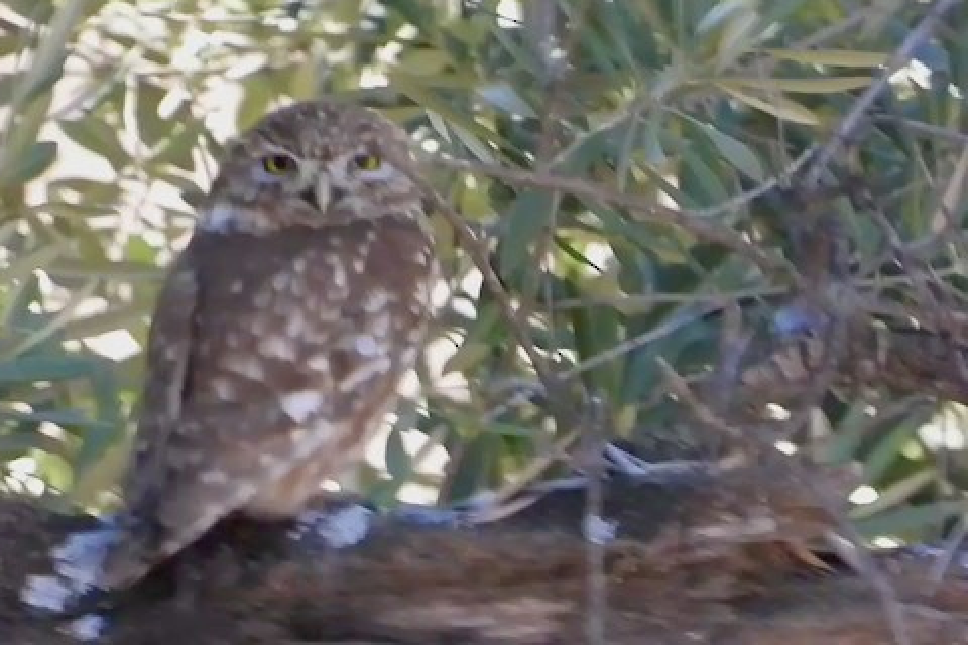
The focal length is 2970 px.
**Question:** Estimate how far from the lens the thin twig at (618,200) is.
[A] 111.3 cm
[B] 75.1 cm
[C] 165.0 cm
[D] 244.6 cm
**Answer:** A

**Question:** Checking: how far is the green leaf at (27,369) from my camera right now?
[A] 245.7 cm
[B] 125.1 cm
**Answer:** B

